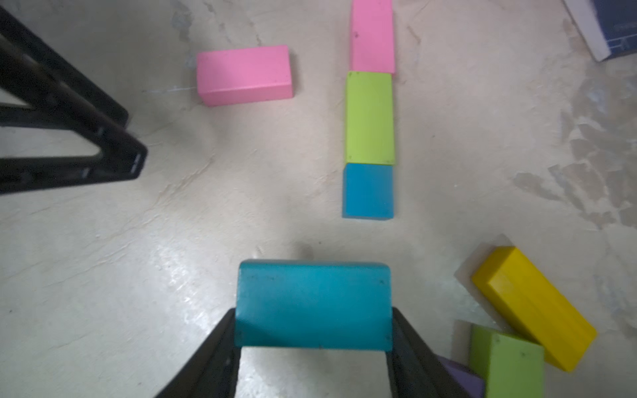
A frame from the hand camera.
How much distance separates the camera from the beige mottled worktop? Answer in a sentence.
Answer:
I'd estimate 0.133 m.
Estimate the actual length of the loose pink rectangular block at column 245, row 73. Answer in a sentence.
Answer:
It measures roughly 0.061 m.
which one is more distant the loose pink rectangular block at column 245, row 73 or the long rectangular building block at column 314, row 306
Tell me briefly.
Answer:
The loose pink rectangular block, by depth.
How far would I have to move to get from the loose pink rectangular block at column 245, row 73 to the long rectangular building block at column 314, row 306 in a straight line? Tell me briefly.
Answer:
Around 0.137 m, point to point.
